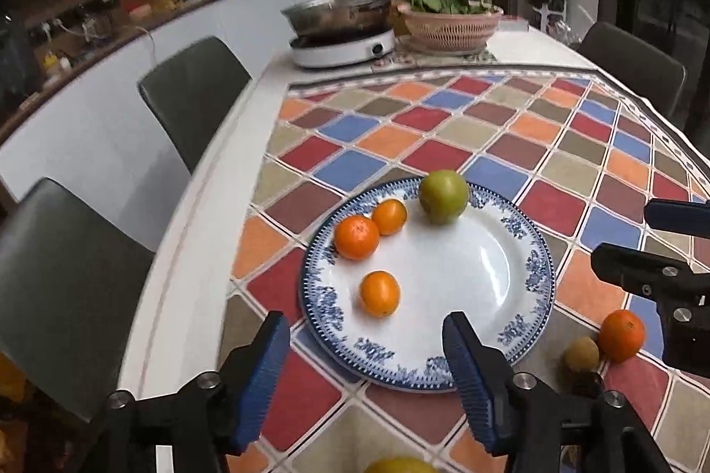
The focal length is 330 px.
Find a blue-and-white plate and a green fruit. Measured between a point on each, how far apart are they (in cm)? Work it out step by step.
Blue-and-white plate: at (486, 266), depth ≈ 26.9 cm
Green fruit: at (444, 194), depth ≈ 28.2 cm
Difference in the image plane ≈ 7.2 cm
Depth difference = 28.2 - 26.9 = 1.3 cm
Straight-line distance = √(difference in the image plane² + depth difference²) = √(7.2² + 1.3²) = 7.3 cm
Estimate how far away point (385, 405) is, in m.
0.207
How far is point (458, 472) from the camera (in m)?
0.166
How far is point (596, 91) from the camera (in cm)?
49.3
